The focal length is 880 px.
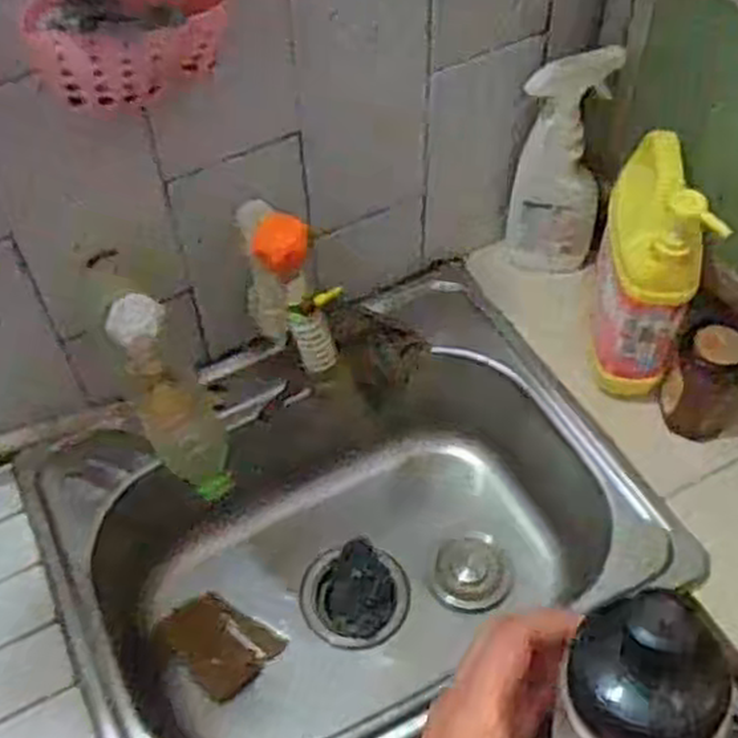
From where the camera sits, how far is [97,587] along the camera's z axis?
78.6cm

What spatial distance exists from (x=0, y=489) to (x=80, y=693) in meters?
0.217

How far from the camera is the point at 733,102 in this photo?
73.7 centimetres

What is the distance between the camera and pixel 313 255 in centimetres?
86.7

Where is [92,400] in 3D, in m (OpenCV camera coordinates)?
(-0.264, 0.030, 0.825)

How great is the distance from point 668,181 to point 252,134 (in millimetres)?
344

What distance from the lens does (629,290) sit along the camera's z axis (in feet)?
2.497

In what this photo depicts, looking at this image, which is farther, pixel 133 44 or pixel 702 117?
pixel 702 117

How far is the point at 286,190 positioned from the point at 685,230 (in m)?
0.342

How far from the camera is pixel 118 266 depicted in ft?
2.492

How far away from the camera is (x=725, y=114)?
75.0 cm

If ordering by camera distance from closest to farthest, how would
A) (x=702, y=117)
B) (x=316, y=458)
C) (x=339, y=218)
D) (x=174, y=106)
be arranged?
(x=174, y=106) → (x=702, y=117) → (x=339, y=218) → (x=316, y=458)

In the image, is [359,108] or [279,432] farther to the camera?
[279,432]

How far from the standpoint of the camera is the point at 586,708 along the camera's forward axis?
34.9 centimetres

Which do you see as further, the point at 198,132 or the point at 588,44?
the point at 588,44

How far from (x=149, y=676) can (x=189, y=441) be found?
24.2cm

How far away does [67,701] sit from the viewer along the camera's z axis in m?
0.704

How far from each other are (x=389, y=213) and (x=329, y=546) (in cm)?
36.4

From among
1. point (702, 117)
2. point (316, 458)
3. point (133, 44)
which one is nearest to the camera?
point (133, 44)

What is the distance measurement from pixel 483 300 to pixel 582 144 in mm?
197

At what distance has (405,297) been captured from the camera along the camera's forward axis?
95.3cm

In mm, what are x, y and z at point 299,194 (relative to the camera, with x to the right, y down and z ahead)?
(-65, -162, 812)

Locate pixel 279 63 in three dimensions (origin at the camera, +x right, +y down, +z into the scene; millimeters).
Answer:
(-72, -246, 701)
